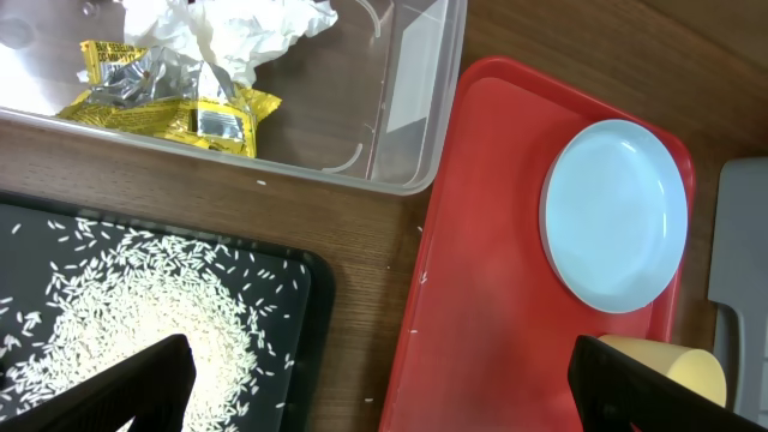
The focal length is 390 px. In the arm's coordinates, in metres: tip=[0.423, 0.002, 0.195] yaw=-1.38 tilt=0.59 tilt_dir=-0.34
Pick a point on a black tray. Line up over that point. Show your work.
Black tray: pixel (30, 247)
Spot straight below the gripper: (294, 273)
Error right in the image ~ -0.159 m
Error up in the image ~ 0.020 m
Image right, in the arm's axes = (cos(yaw), sin(yaw)) = (cos(-1.38), sin(-1.38)) = (0.190, -0.982)
Image up, in the arm's axes = (-sin(yaw), cos(yaw)) = (0.982, 0.190)
Move = error right * image right + error up * image up = -0.159 * (0.190, -0.982) + 0.020 * (0.982, 0.190) = (-0.011, 0.160) m
New position = tip + move = (0.423, 0.002) + (-0.011, 0.160) = (0.412, 0.162) m
Length of the move = sqrt((-0.011)**2 + 0.160**2) = 0.160 m
Lined up before the move (within 0.02 m)? 0.160 >= 0.02, so no
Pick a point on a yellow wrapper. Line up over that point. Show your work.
Yellow wrapper: pixel (163, 119)
Spot straight below the gripper: (294, 273)
Error right in the image ~ -0.083 m
Error up in the image ~ 0.098 m
Image right, in the arm's axes = (cos(yaw), sin(yaw)) = (cos(-1.38), sin(-1.38)) = (0.190, -0.982)
Image up, in the arm's axes = (-sin(yaw), cos(yaw)) = (0.982, 0.190)
Move = error right * image right + error up * image up = -0.083 * (0.190, -0.982) + 0.098 * (0.982, 0.190) = (0.080, 0.100) m
New position = tip + move = (0.423, 0.002) + (0.080, 0.100) = (0.503, 0.102) m
Length of the move = sqrt(0.080**2 + 0.100**2) = 0.128 m
Lined up before the move (within 0.02 m)? 0.128 >= 0.02, so no
